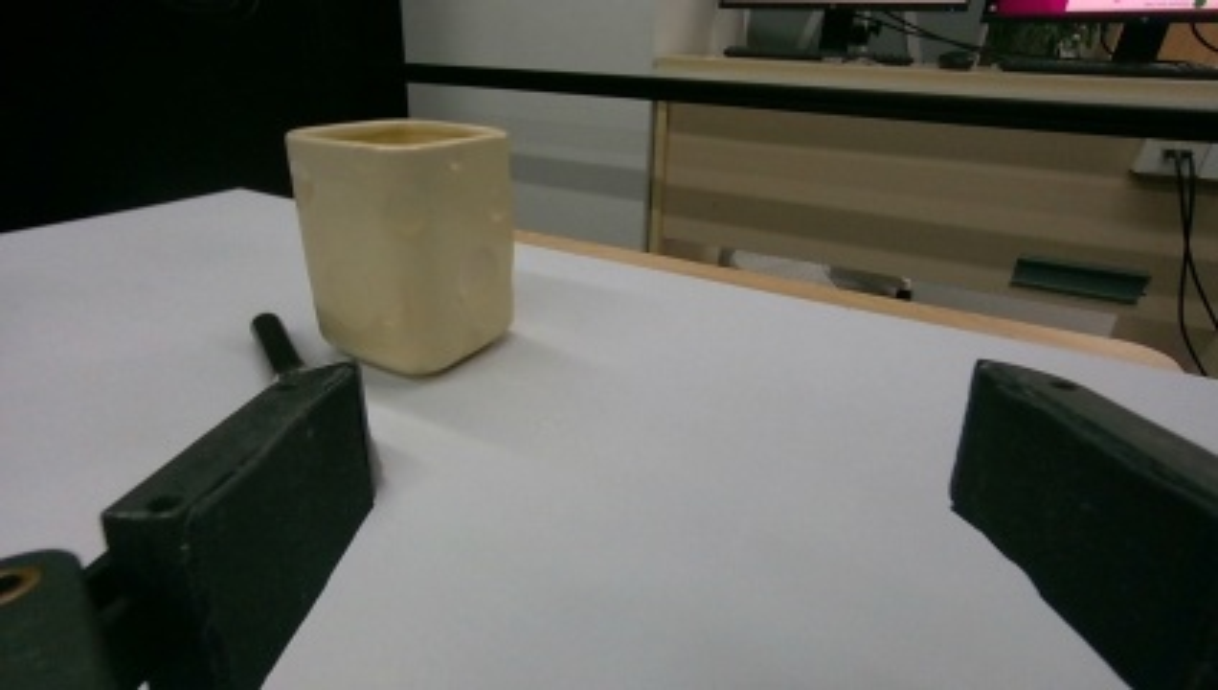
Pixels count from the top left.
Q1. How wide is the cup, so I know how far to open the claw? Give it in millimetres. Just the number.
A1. 98

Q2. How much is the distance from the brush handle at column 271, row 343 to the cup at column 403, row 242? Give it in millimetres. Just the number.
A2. 97

